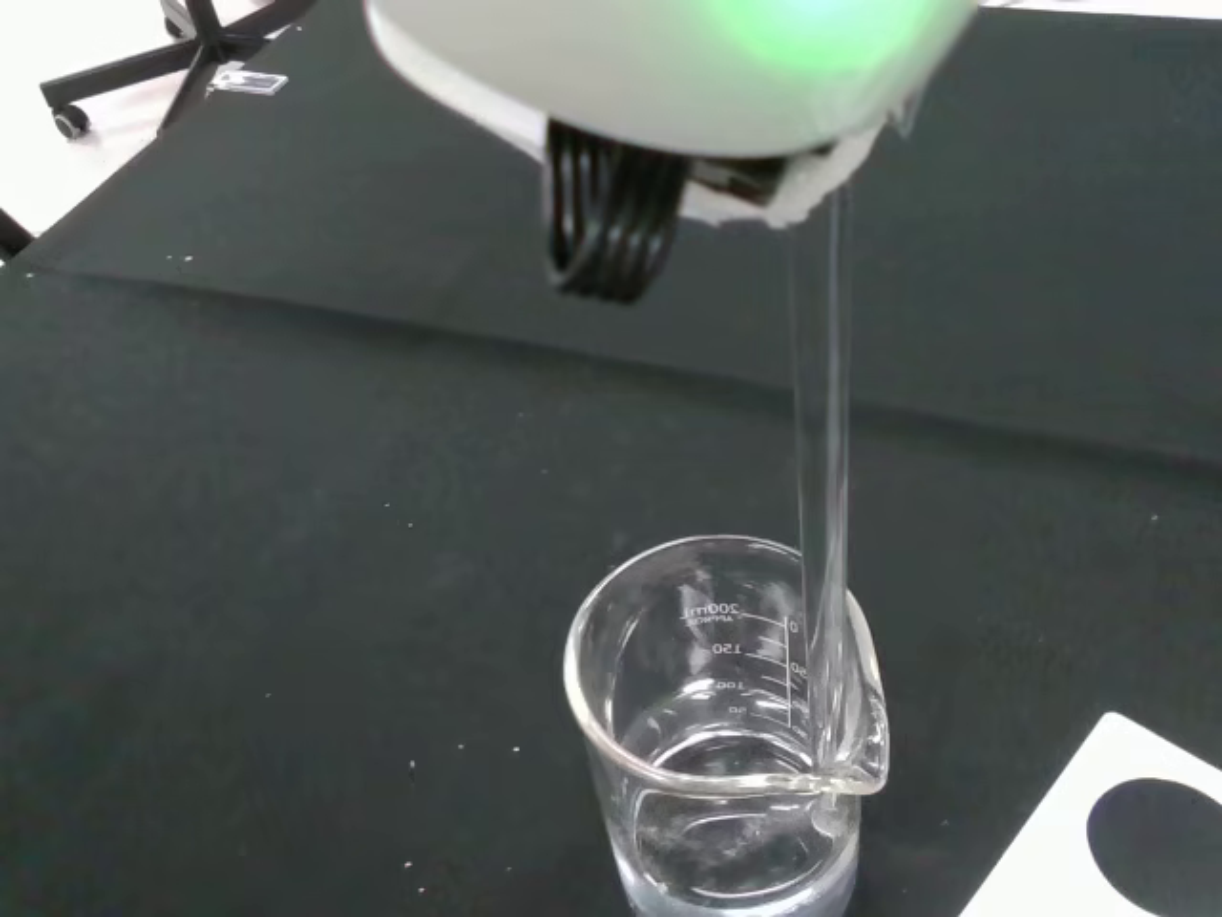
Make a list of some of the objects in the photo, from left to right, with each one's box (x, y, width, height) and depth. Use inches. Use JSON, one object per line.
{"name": "black office chair", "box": [0, 208, 32, 54], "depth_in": 23.7}
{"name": "black office chair", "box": [40, 0, 273, 139], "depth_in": 83.8}
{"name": "clear glass beaker", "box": [563, 537, 325, 380], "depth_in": 11.9}
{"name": "white card with hole", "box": [962, 713, 260, 204], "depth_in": 12.1}

